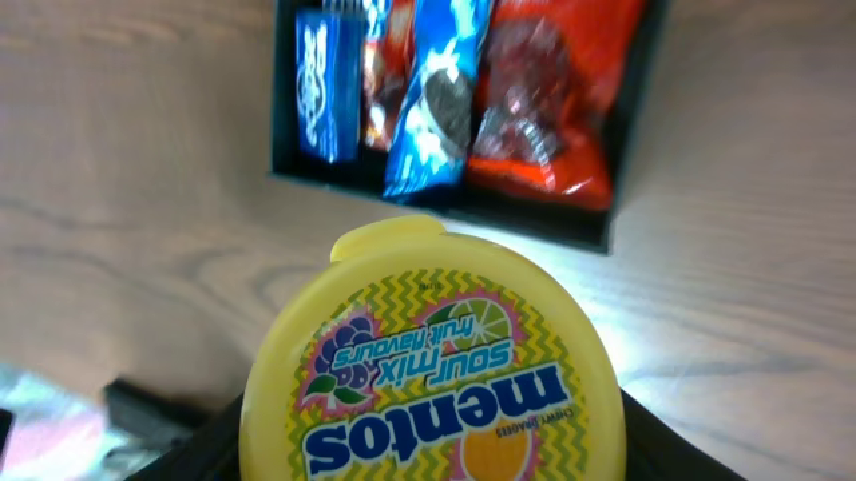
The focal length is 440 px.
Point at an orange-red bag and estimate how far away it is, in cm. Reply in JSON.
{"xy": [557, 39], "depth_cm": 21.2}
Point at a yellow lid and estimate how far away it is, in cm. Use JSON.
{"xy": [432, 376], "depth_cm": 6.8}
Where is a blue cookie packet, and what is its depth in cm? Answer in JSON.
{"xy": [331, 31], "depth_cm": 22.2}
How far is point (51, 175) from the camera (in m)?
0.492
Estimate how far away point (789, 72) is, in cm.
21.6
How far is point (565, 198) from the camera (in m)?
0.222
